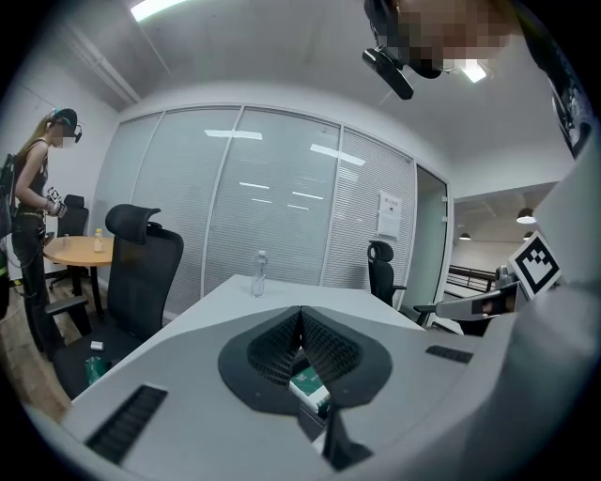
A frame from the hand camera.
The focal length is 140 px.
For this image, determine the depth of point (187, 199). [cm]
109.9cm.

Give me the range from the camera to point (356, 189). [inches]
52.6in.

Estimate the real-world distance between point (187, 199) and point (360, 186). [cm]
169.4cm.

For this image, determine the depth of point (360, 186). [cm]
134.2cm.

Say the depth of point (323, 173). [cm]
128.2cm.

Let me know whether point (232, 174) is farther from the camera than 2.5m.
Nope.

